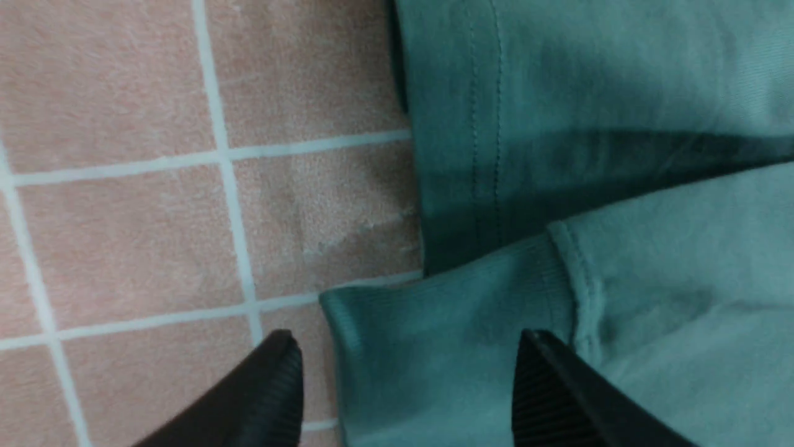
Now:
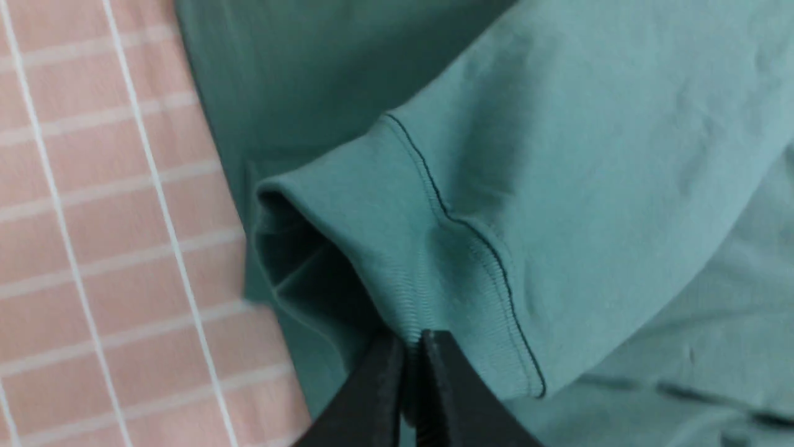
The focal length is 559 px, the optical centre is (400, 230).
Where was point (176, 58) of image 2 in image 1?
out of view
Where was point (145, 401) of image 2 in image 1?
out of view
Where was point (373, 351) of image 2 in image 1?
on the gripper
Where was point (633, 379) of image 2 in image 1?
out of view
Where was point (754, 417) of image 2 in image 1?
out of view
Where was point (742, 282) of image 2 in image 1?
out of view
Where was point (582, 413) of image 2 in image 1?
out of view
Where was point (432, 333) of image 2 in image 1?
on the gripper
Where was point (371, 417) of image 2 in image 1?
on the gripper
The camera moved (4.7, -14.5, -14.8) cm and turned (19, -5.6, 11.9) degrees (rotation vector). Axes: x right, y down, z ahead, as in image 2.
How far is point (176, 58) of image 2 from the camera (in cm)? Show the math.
Same point in image 1: out of view, so can't triangulate
Estimated depth ≈ 29.0 cm
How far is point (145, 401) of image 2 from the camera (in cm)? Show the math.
Same point in image 1: out of view, so can't triangulate
Estimated depth ≈ 27.6 cm
